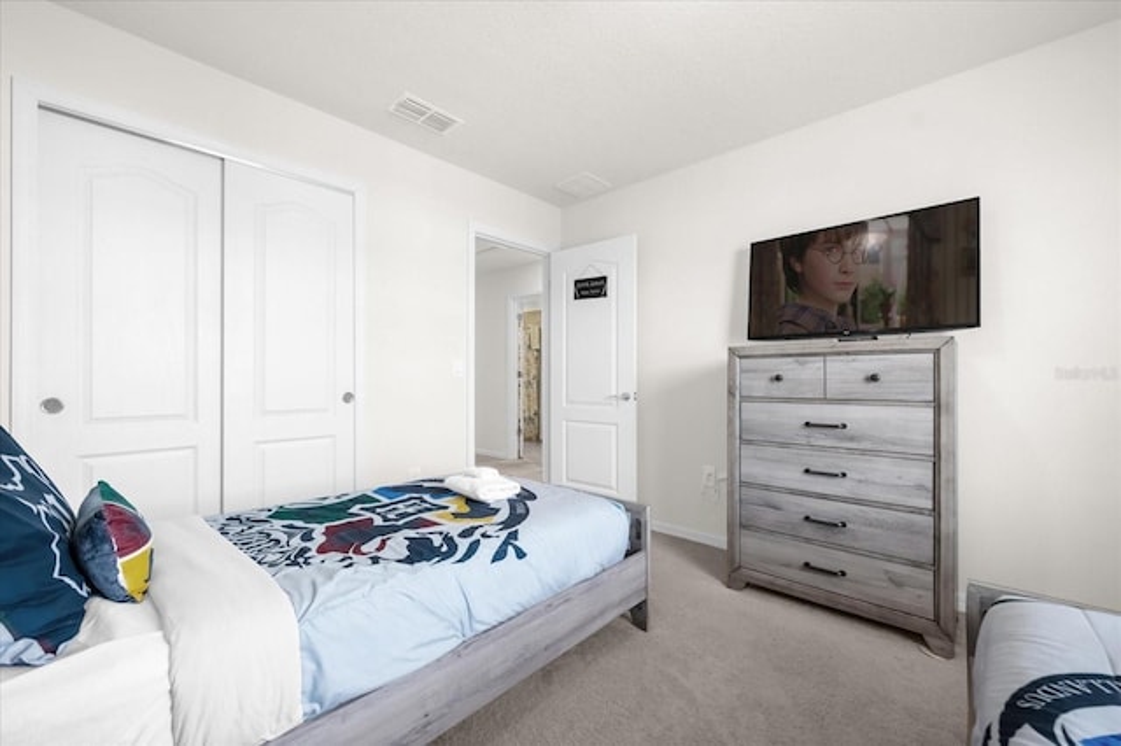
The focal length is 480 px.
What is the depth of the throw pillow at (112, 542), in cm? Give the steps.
Edge pixels: (108, 482), (108, 599)
Actual span ≈ 26.8 cm
Span in pixels = 599 - 482 = 117 px
Distance = focal length * actual span / span in pixels = 480 * 26.8 / 117 = 109.9 cm
